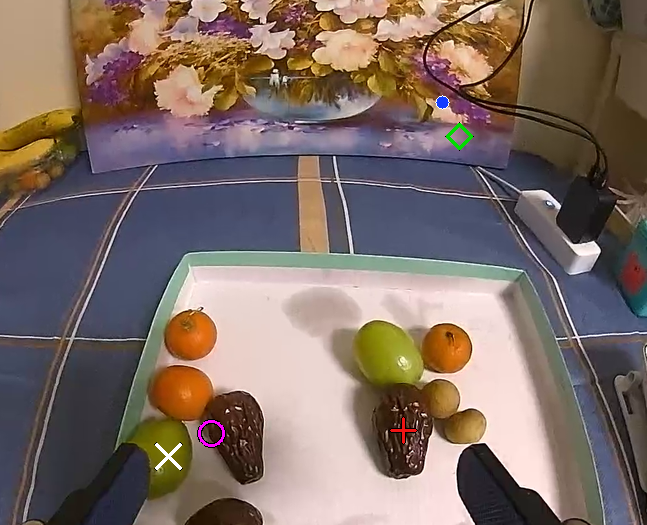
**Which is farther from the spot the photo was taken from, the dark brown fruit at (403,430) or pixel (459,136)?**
pixel (459,136)

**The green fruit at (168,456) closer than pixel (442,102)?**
yep

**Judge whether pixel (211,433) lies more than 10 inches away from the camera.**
nope

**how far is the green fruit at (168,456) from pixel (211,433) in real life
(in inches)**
1.2 inches

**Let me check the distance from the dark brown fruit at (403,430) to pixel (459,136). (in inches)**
16.7 inches

